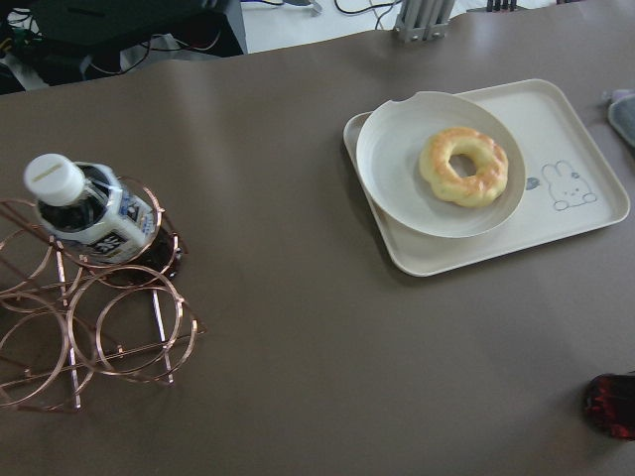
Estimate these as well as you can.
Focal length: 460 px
am i right that the spot at (509,297) is further from camera than the spot at (298,78)
Yes or no? no
What is the distance between the camera and the spot at (206,339) (metres)? Number only. 0.466
How far apart, point to point, are the spot at (206,339) and the spot at (89,297) (metres)? Number only. 0.134
